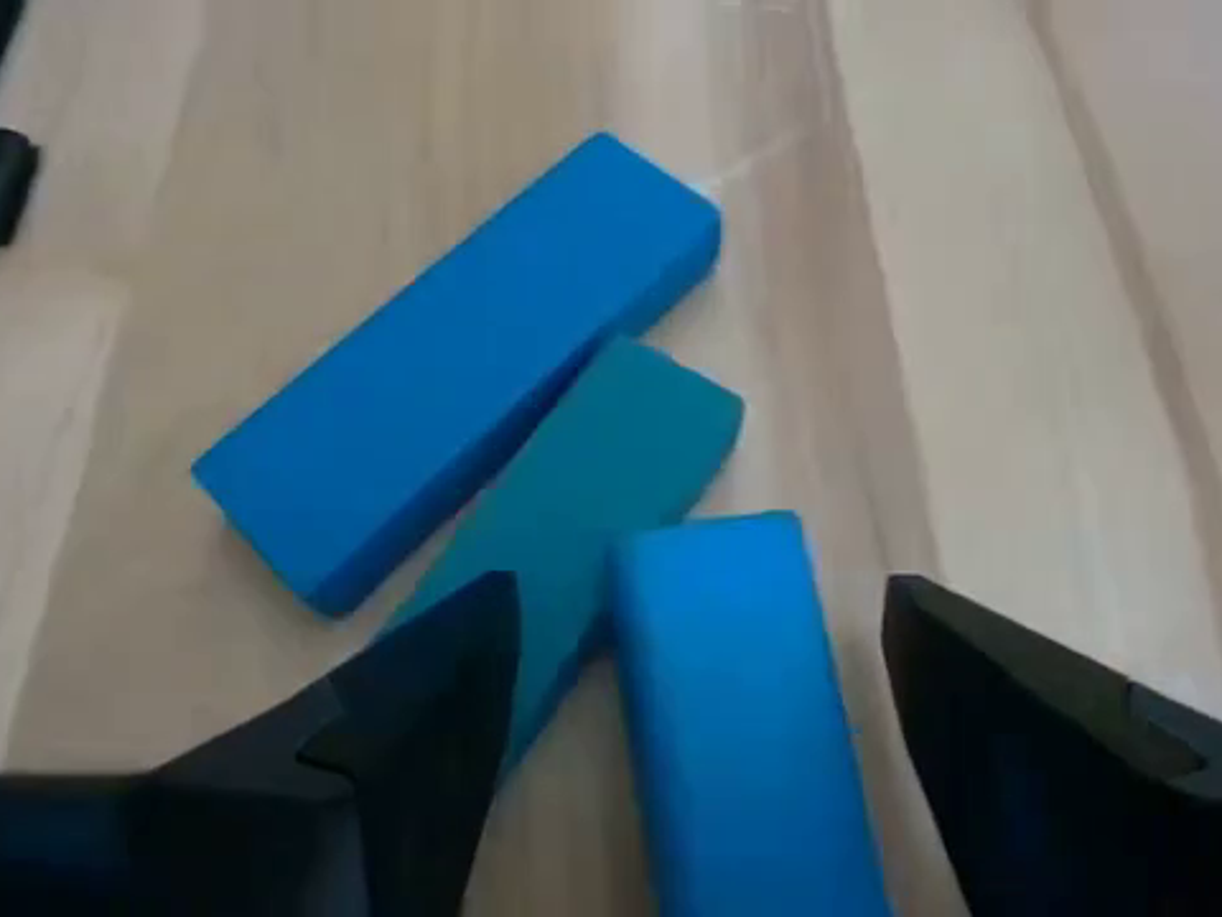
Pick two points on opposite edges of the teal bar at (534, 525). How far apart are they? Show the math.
Physical size: about 2.0 cm
Edges: (483, 489), (608, 578)
Size in the image = sqrt((608 - 483)^2 + (578 - 489)^2) = 153 px
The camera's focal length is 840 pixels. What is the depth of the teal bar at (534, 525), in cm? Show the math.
Depth = focal length * physical size / size in the image = 840 * 2.0 / 153 = 11.0 cm
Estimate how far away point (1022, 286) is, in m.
0.133
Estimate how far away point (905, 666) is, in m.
0.098
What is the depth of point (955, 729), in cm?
8.7
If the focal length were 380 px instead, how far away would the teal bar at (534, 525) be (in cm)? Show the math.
Depth = focal length * physical size / size in the image = 380 * 2.0 / 153 = 5.0 cm
